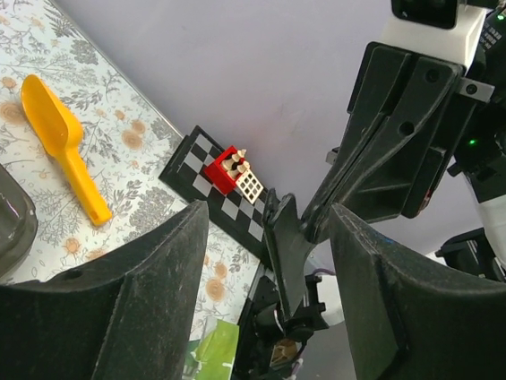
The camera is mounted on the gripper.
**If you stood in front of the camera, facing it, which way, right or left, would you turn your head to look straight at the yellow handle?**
right

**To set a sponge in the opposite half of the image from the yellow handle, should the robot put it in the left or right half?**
right

